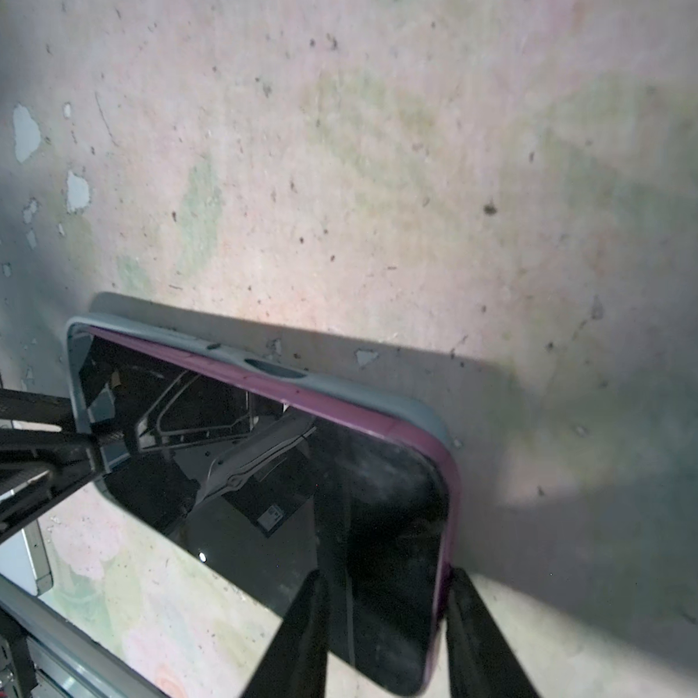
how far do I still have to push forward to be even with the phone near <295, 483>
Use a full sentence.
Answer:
For the fingertips to be even with the phone near <295, 483>, the arm must advance 21 millimeters.
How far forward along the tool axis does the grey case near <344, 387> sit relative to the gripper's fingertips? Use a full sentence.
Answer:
The forward offset of the grey case near <344, 387> from the gripper's fingertips along the gripper's axis is 31 millimeters.
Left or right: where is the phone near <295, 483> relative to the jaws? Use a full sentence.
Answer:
Horizontally, the phone near <295, 483> is offset from the gripper to the left.
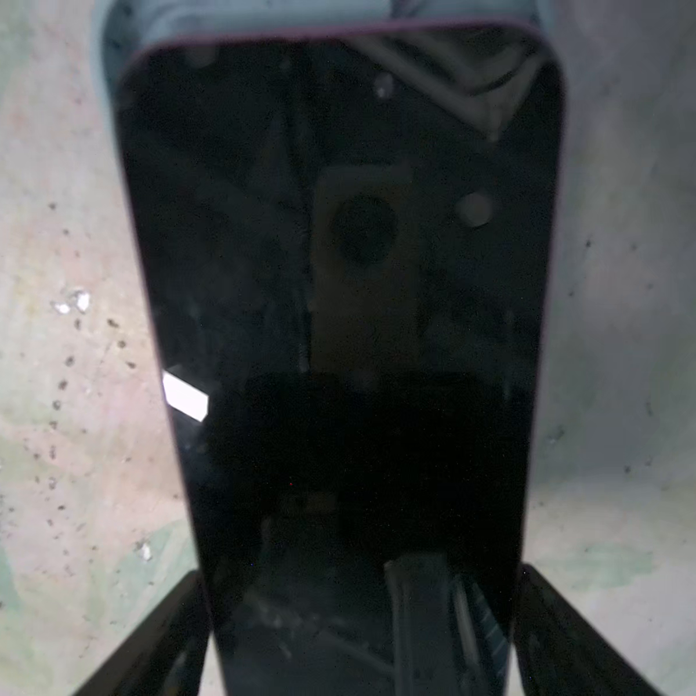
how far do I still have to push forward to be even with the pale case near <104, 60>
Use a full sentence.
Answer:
For the fingertips to be even with the pale case near <104, 60>, the arm must advance 25 millimeters.
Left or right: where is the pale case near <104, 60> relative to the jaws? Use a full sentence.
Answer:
Horizontally, the pale case near <104, 60> is offset from the gripper to the left.
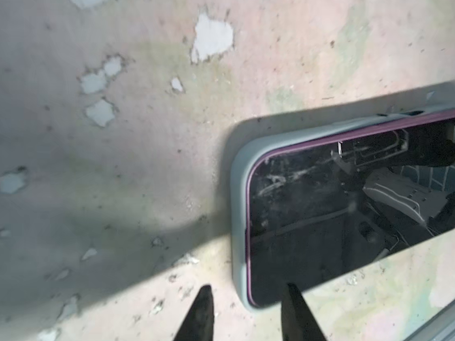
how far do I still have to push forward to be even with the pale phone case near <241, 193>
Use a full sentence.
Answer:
For the fingertips to be even with the pale phone case near <241, 193>, the arm must advance 19 millimeters.
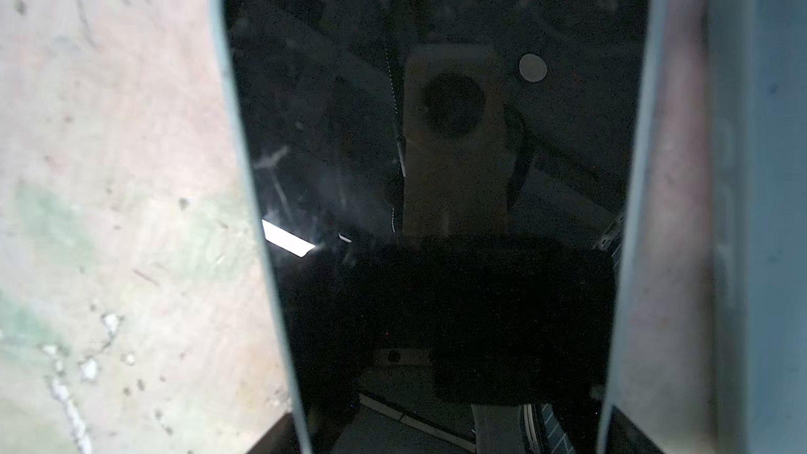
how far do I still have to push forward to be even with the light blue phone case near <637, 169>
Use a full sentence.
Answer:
For the fingertips to be even with the light blue phone case near <637, 169>, the arm must advance 11 millimeters.
